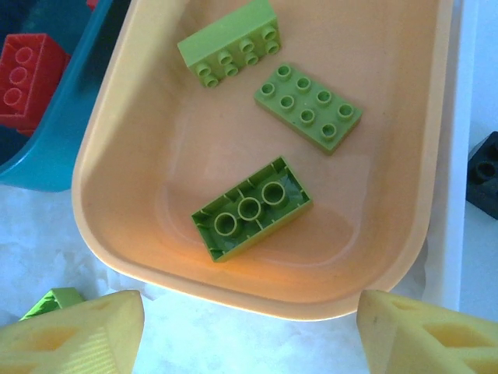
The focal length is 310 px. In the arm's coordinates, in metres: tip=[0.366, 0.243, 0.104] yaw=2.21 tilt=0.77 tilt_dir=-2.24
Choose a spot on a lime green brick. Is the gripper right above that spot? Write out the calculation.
Lime green brick: pixel (234, 42)
Going straight down, the gripper lands at: (268, 300)
Error right in the picture ~ -0.023 m
Error up in the picture ~ 0.150 m
Picture right, in the arm's axes = (cos(yaw), sin(yaw)) = (cos(2.21), sin(2.21)) = (-0.597, 0.803)
Picture up, in the arm's axes = (-sin(yaw), cos(yaw)) = (-0.803, -0.597)
Move = error right * picture right + error up * picture up = -0.023 * (-0.597, 0.803) + 0.150 * (-0.803, -0.597) = (-0.107, -0.108) m
Goal = tip + move = (0.366, 0.243) + (-0.107, -0.108) = (0.259, 0.135) m
Distance to move = sqrt((-0.107)**2 + (-0.108)**2) = 0.152 m
Lined up (within 0.02 m)? 0.152 >= 0.02, so no
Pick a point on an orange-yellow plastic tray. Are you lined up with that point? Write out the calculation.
Orange-yellow plastic tray: pixel (170, 142)
Going straight down, the gripper lands at: (268, 300)
Error right in the picture ~ -0.077 m
Error up in the picture ~ 0.099 m
Picture right, in the arm's axes = (cos(yaw), sin(yaw)) = (cos(2.21), sin(2.21)) = (-0.597, 0.803)
Picture up, in the arm's axes = (-sin(yaw), cos(yaw)) = (-0.803, -0.597)
Move = error right * picture right + error up * picture up = -0.077 * (-0.597, 0.803) + 0.099 * (-0.803, -0.597) = (-0.034, -0.121) m
Goal = tip + move = (0.366, 0.243) + (-0.034, -0.121) = (0.332, 0.122) m
Distance to move = sqrt((-0.034)**2 + (-0.121)**2) = 0.126 m
Lined up (within 0.02 m)? 0.126 >= 0.02, so no
